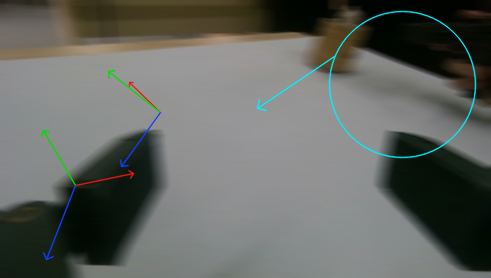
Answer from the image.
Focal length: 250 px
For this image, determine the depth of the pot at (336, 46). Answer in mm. Roughly 423mm.
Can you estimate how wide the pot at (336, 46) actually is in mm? Roughly 75mm.
